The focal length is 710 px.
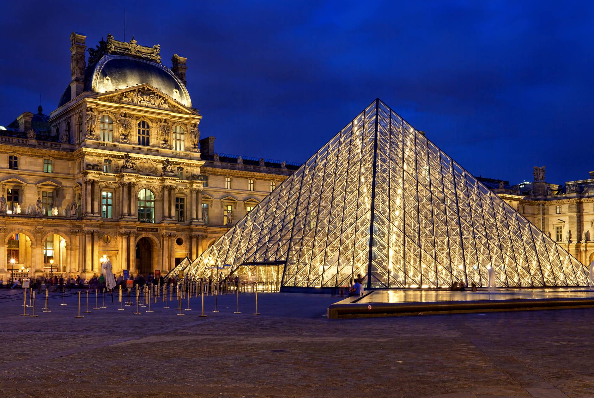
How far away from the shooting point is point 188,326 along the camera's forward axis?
16019 millimetres

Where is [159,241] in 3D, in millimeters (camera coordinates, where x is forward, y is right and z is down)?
(55629, -10742, 3310)

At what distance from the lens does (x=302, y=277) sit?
30157mm

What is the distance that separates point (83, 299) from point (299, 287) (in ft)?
29.8

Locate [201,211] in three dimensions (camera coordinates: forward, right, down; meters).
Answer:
(57.88, -7.75, 1.04)

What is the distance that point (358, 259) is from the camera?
29.0 metres

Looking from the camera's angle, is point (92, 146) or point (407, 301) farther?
point (92, 146)

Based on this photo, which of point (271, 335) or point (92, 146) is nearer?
point (271, 335)

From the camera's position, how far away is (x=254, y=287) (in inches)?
1350

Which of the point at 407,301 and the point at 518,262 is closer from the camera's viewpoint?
the point at 407,301

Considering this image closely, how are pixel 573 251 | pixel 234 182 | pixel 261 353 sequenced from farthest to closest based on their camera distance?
pixel 573 251, pixel 234 182, pixel 261 353

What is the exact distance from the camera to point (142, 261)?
5793cm

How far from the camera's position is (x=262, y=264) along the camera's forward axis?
32566 millimetres

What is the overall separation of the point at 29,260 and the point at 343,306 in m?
39.4

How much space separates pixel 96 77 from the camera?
53.1 meters

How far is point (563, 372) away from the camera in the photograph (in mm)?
8987

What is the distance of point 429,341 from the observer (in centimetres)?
1254

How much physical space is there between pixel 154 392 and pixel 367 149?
28078 millimetres

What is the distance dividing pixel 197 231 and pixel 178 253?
7.62ft

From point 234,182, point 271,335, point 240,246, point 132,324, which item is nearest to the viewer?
point 271,335

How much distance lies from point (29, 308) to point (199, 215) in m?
34.3

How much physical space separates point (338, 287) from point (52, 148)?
32.3 metres

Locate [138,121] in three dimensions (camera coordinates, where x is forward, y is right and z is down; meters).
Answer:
(54.92, -12.20, -6.00)
